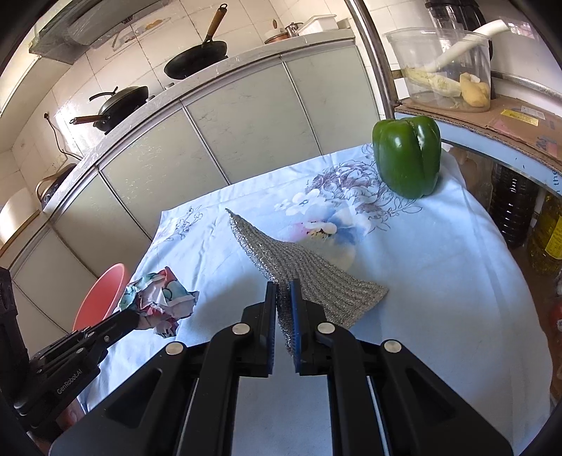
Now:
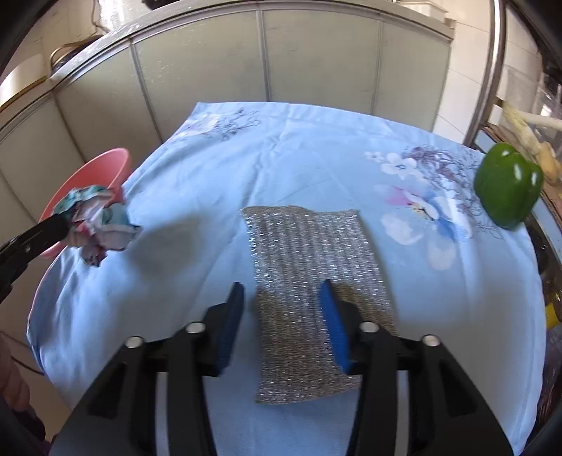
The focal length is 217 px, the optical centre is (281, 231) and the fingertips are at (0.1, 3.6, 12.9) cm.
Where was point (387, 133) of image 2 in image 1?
[293, 177]
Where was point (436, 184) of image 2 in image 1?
[337, 200]
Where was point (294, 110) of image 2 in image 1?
[223, 194]
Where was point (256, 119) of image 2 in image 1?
[199, 213]
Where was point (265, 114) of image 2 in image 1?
[205, 206]
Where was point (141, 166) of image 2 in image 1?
[133, 276]
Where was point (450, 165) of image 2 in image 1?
[351, 173]
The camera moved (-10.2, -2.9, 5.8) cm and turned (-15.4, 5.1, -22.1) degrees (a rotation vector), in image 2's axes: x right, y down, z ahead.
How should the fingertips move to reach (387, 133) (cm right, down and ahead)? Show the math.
In image 1: (293, 177)
Lens distortion: too large to triangulate
Estimated depth ≈ 23.8 cm
Right of the camera ≈ 13.8 cm
Down from the camera ≈ -12.9 cm
Offset = (right, down, depth) - fingertips = (13.8, -12.9, 23.8) - (0.1, 3.6, 12.9) = (13.7, -16.5, 10.9) cm
If I closed now, would that point be between the fingertips? no
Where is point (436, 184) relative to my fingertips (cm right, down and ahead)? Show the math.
In image 1: (337, 200)
Lens distortion: too large to triangulate
Estimated depth ≈ 19.2 cm
Right of the camera ≈ 17.1 cm
Down from the camera ≈ -5.3 cm
Offset = (right, down, depth) - fingertips = (17.1, -5.3, 19.2) - (0.1, 3.6, 12.9) = (17.0, -8.9, 6.3) cm
If I closed now, would that point be between the fingertips? no
